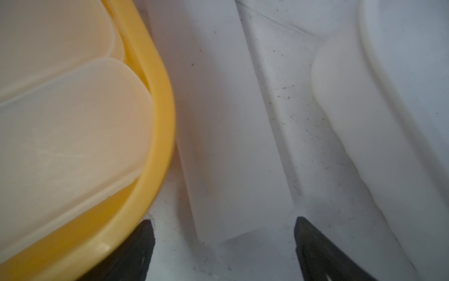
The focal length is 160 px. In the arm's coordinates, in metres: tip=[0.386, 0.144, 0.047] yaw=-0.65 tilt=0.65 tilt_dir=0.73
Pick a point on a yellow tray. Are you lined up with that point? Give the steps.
Yellow tray: at (66, 264)
Spot straight below the gripper: (221, 223)
Offset right in the picture ≈ -0.056 m
Offset up in the picture ≈ 0.005 m (measured in the arm's xy plane; from this camera angle, the point appears below the landing spot)
Picture right, in the arm's axes = (cos(yaw), sin(yaw)) = (cos(-0.65), sin(-0.65)) = (0.796, -0.605)
Picture up, in the arm's axes = (-sin(yaw), cos(yaw)) = (0.605, 0.796)
Move = offset right · picture right + offset up · picture up = -0.056 · (0.796, -0.605) + 0.005 · (0.605, 0.796) = (-0.042, 0.038) m
Goal = tip + move = (0.386, 0.144) + (-0.042, 0.038) = (0.344, 0.182) m
Length of the move = √((-0.042)² + 0.038²) = 0.057 m
Lined up (within 0.02 m)? 0.057 ≥ 0.02, so no
